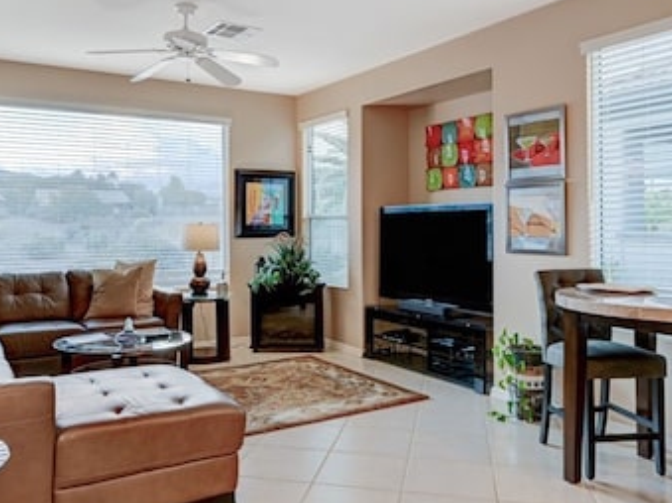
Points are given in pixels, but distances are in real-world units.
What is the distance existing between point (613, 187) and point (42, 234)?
4.49 metres

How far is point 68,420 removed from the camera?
241 cm

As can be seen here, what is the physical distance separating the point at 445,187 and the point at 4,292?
3.77 meters

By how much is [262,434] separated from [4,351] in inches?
79.3

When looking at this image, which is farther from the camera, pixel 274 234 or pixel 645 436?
pixel 274 234

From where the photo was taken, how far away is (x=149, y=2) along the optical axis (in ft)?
12.8

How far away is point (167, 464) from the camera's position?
2552mm

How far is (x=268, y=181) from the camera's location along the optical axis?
258 inches

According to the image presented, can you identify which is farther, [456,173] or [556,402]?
[456,173]

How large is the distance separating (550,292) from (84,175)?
162 inches

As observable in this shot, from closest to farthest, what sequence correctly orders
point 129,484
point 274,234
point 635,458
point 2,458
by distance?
point 2,458, point 129,484, point 635,458, point 274,234

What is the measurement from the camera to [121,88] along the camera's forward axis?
5748mm

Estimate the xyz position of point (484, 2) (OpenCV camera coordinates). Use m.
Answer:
(0.93, -1.58, 4.02)

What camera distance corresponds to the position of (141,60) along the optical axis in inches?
209

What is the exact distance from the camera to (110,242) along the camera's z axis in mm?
5746

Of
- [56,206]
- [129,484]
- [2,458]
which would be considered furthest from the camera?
[56,206]

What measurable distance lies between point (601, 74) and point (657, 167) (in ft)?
2.17

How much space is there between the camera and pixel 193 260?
6232mm

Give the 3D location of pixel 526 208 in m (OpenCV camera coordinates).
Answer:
(1.25, -0.29, 4.25)

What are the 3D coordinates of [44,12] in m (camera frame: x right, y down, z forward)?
(-1.91, -1.56, 4.04)

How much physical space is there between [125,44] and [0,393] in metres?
3.47

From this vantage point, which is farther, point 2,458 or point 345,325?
point 345,325

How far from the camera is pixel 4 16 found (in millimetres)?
4106
